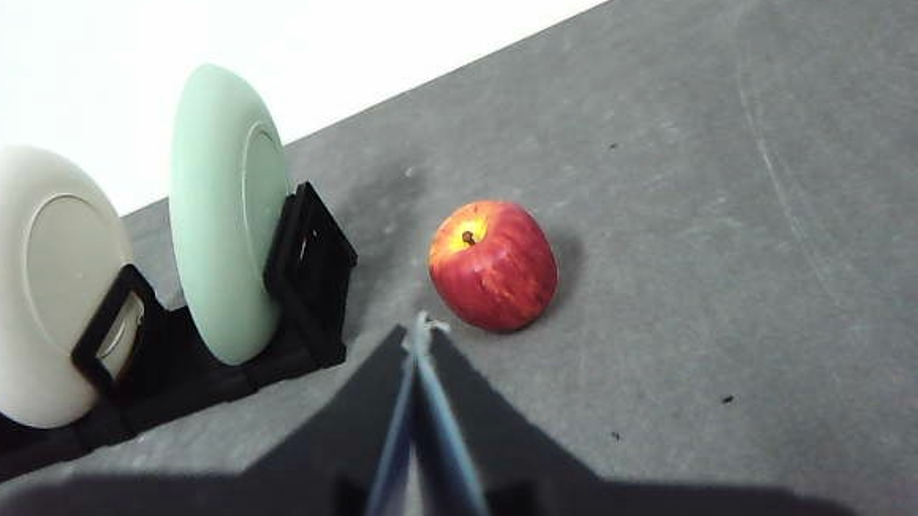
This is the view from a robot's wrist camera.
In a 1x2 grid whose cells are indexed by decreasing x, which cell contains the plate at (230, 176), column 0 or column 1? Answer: column 1
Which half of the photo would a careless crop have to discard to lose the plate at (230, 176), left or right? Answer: left
